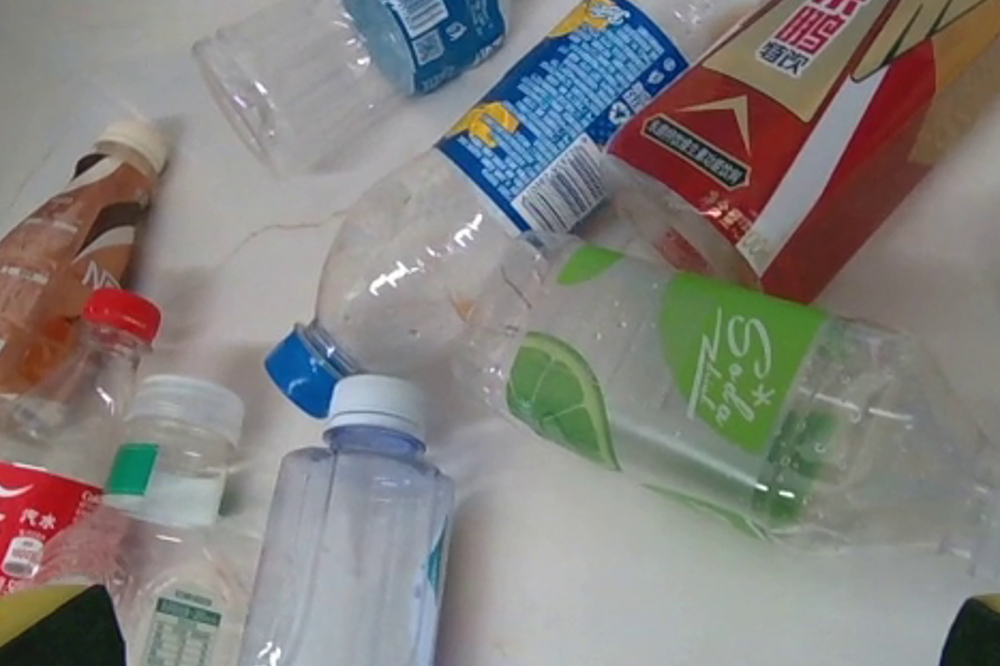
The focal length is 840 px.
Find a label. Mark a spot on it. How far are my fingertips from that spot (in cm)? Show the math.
Where the fingertips would meet: pixel (530, 632), depth ≈ 9.4 cm
Label: pixel (529, 144), depth ≈ 26.6 cm
Forward = object depth − fingertip depth = 26.6 − 9.4 = 17.2 cm
Right of the fingertips ≈ 0.2 cm
Down from the fingertips ≈ -9.3 cm
Total distance = √(forward² + right² + down²) = √(17.2² + 0.2² + (-9.3)²) = 19.6 cm
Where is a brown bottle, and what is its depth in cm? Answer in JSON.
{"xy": [11, 330], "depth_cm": 34.9}
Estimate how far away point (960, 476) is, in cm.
18.2
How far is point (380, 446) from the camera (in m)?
0.263
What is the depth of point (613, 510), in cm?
26.0
